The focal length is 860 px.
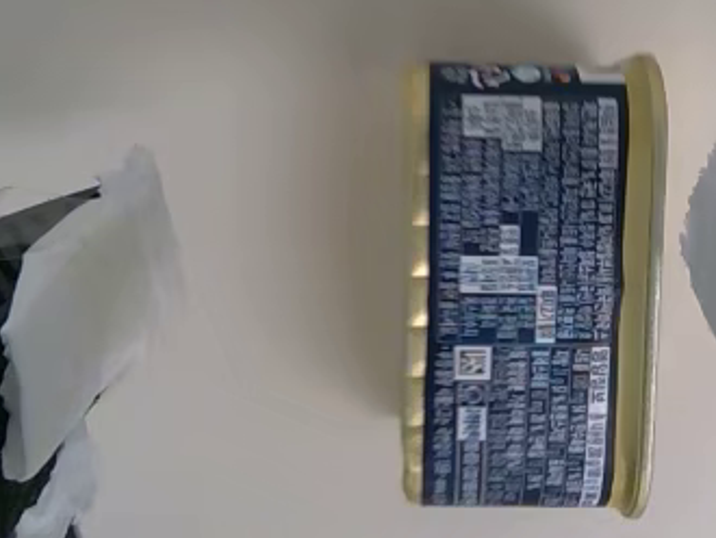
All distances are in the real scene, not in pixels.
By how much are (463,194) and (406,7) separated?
0.07 meters

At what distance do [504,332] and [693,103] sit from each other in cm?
9.5

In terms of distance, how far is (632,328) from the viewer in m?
0.16

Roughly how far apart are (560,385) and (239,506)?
0.331ft

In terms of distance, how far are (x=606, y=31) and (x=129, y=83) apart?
118 millimetres

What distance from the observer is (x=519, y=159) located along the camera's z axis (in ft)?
0.51

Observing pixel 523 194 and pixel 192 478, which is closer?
pixel 523 194

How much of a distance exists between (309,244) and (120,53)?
0.06 m

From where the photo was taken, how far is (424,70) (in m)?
0.16

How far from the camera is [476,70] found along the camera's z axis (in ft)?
0.52

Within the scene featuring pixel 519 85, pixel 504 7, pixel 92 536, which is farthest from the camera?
pixel 92 536

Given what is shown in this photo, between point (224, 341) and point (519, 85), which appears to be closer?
point (519, 85)

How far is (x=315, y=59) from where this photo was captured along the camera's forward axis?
20.9 cm

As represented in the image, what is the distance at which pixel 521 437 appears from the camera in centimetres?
16.5

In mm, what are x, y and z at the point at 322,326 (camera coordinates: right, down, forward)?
(-8, 14, 219)

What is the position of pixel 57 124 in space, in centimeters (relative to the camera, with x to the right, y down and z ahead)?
(-7.0, -3.5, 21.2)

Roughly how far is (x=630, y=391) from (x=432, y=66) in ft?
0.24

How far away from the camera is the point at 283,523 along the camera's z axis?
8.95 inches

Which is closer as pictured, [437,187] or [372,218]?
[437,187]

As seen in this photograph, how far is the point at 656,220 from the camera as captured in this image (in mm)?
156

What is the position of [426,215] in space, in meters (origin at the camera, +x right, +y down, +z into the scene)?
(0.013, -0.010, 0.157)

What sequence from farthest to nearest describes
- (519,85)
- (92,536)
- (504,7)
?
(92,536) → (504,7) → (519,85)

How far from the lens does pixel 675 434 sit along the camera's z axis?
0.731 feet
